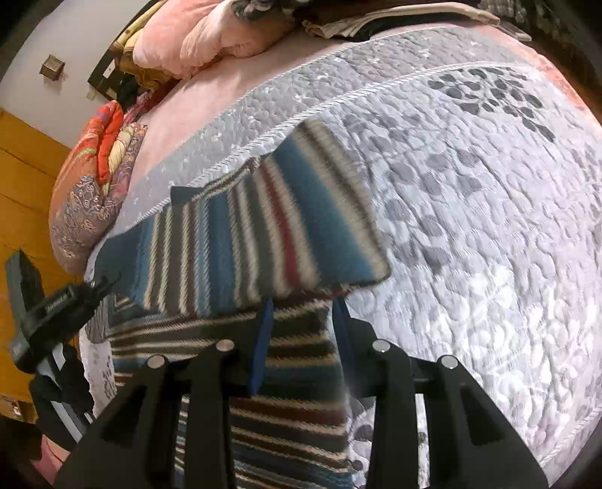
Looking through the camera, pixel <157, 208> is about 400 millimetres away.
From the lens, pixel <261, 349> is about 83 millimetres away.
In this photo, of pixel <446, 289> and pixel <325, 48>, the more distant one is pixel <325, 48>.
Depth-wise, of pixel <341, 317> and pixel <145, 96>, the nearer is pixel <341, 317>.
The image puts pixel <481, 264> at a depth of 144 millimetres.
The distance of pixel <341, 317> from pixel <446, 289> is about 108 millimetres.
